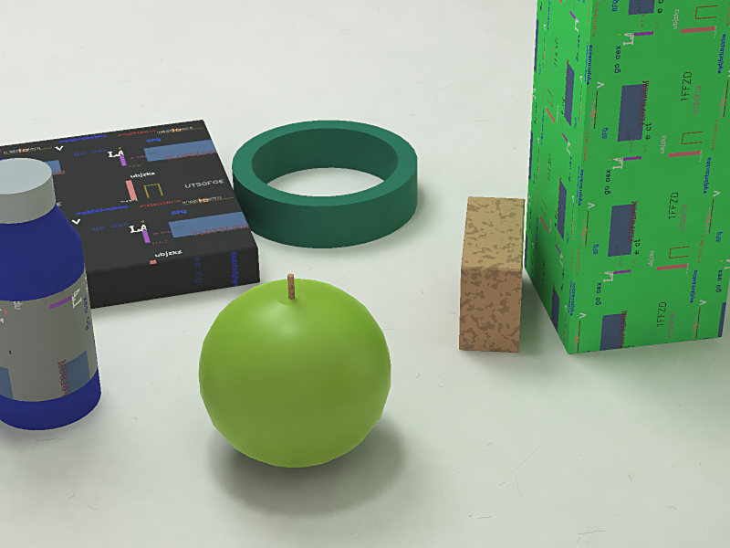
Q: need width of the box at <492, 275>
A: Around 1.0 inches
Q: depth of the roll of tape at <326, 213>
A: Around 29.0 inches
